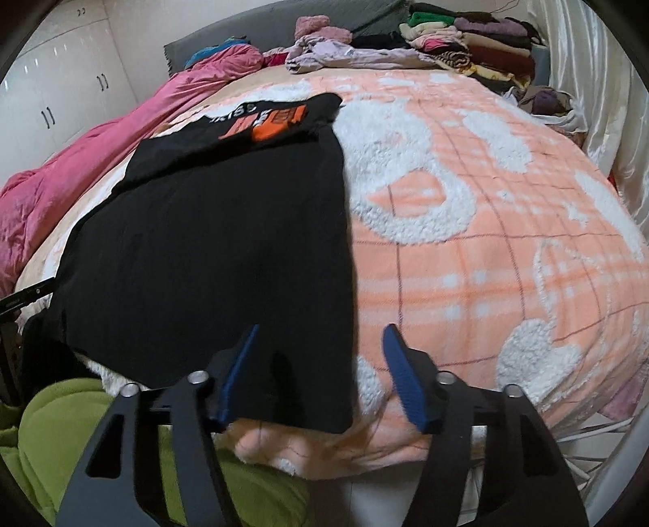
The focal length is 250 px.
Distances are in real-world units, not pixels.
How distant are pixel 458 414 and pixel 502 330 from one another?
0.09m

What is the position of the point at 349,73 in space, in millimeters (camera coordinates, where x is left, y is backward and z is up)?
(-82, -603, 604)

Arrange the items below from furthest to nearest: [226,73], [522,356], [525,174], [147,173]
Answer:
[226,73] → [147,173] → [525,174] → [522,356]

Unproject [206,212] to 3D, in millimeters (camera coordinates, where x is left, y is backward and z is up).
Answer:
(100, -193, 47)

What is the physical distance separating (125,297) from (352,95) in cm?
44.6

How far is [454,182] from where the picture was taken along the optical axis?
0.571 ft

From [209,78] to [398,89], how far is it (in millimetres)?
1090

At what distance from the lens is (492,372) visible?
0.11m

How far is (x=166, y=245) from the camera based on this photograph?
180mm

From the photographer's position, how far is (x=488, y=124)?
0.24 meters

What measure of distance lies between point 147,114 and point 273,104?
688 mm

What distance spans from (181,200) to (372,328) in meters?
0.21

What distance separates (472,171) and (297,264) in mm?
175

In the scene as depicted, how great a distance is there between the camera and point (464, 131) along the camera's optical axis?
9.00 inches

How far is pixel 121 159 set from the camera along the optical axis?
570 mm

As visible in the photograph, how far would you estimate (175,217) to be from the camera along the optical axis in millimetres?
199

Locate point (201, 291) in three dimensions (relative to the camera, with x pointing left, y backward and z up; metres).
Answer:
(0.079, -0.149, -0.017)

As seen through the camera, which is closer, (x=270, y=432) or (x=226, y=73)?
(x=270, y=432)

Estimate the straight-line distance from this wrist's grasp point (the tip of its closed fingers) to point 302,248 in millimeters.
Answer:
55

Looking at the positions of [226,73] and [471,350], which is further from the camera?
[226,73]

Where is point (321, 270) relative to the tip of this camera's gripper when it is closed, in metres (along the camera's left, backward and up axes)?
(0.002, -0.015, 0.034)

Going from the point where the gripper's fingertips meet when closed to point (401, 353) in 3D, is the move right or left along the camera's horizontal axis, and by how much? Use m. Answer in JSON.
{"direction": "right", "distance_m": 0.030}

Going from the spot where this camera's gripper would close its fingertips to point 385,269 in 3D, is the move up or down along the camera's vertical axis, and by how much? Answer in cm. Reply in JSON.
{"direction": "up", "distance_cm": 3.5}

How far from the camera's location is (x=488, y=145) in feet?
0.69

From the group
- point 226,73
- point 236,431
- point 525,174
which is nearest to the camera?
point 236,431

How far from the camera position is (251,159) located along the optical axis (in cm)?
23.6

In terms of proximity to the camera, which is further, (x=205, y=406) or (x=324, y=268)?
(x=324, y=268)
